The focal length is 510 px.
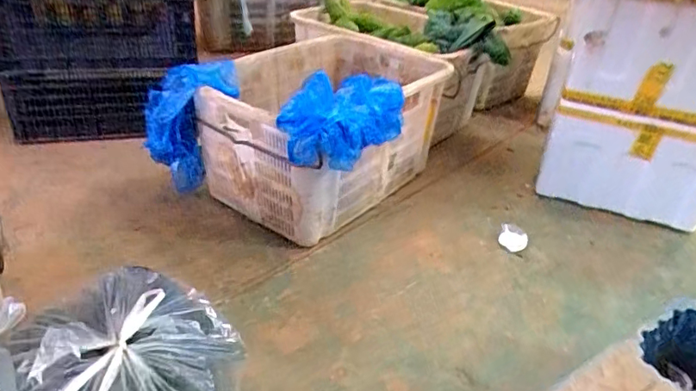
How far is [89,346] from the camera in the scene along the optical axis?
0.70 meters

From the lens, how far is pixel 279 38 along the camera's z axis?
227.5 cm

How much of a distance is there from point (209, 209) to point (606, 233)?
112.7cm

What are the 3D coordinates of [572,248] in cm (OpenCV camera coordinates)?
(62.1, 14.7, 141.5)

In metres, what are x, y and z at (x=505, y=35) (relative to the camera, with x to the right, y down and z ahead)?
(0.637, -0.648, 2.072)

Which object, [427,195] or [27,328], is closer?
[27,328]

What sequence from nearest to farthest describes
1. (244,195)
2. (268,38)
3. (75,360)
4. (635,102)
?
(75,360) < (244,195) < (635,102) < (268,38)

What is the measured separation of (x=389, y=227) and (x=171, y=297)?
27.72 inches

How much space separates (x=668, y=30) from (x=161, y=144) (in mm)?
1311

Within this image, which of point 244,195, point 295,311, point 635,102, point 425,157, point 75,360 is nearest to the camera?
point 75,360

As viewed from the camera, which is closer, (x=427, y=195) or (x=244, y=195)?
(x=244, y=195)

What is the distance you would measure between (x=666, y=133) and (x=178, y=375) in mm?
1385

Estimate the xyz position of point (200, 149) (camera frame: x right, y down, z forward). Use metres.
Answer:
(-0.372, -0.116, 1.286)

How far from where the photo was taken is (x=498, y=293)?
1.23m

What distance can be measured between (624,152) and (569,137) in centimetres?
15.4

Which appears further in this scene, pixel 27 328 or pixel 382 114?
pixel 382 114

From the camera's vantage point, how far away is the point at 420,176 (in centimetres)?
163.7

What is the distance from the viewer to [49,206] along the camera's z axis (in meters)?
1.32

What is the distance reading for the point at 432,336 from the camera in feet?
3.54

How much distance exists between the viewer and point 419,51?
1.70 metres

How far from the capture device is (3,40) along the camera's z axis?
1365 mm

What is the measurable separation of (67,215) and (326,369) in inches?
31.24

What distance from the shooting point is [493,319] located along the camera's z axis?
114.6cm
